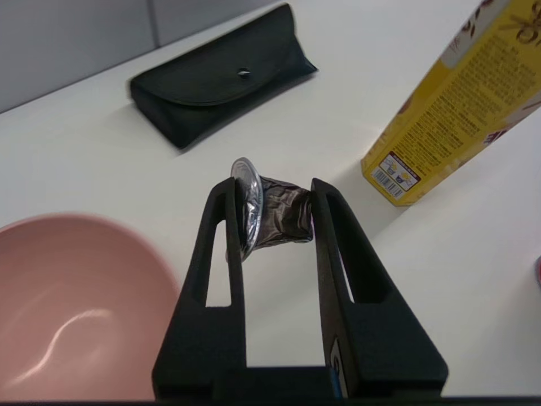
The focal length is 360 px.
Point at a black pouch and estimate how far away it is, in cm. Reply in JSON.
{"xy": [192, 93], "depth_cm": 31.8}
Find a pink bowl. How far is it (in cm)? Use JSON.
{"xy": [37, 325], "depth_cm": 24.6}
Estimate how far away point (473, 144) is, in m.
0.224
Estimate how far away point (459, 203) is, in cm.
32.7
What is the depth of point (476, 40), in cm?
18.8
